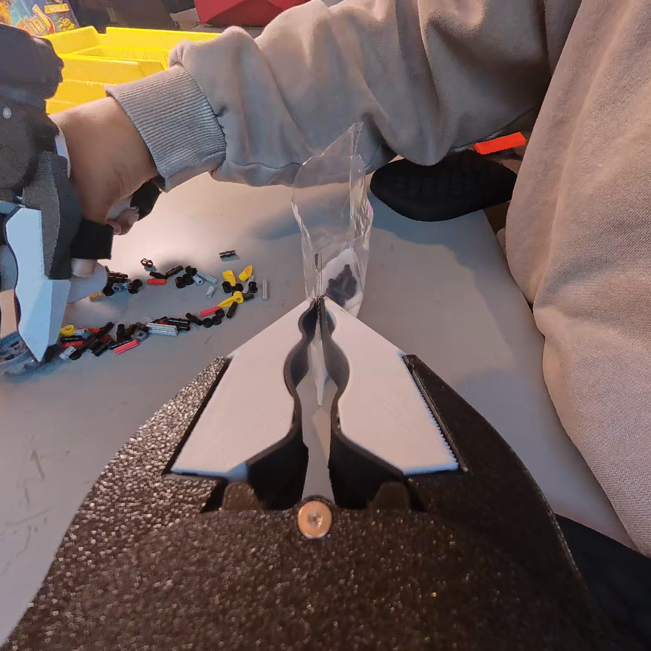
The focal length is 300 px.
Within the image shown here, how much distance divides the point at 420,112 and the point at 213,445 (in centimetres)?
33.8

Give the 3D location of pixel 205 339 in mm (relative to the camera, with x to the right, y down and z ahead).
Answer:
(-96, 12, 234)

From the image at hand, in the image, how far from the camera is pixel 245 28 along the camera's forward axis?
84.3cm

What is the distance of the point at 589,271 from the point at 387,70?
9.17 inches

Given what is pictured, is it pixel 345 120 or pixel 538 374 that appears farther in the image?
pixel 345 120

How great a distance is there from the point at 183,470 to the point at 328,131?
0.300 metres

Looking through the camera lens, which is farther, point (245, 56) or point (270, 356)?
point (245, 56)

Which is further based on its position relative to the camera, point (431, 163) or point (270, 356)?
point (431, 163)

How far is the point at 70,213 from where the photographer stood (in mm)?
180

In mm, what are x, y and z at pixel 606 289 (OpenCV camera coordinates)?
(178, -22, 189)

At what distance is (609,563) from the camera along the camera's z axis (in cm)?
13.2

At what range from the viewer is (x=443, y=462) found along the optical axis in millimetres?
65

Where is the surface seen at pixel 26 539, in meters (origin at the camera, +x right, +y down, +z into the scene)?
(-0.155, 0.112, 0.149)

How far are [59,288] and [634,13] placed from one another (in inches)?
14.53

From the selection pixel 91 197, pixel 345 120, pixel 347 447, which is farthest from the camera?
pixel 345 120

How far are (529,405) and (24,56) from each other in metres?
0.369

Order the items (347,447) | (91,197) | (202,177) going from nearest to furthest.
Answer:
(347,447)
(91,197)
(202,177)

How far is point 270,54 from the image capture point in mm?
242

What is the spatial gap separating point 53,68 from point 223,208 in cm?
18.1

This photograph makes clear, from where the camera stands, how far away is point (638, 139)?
0.165m

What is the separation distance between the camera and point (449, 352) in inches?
8.99

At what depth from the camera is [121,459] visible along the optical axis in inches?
2.60

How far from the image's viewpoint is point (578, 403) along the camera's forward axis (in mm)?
183
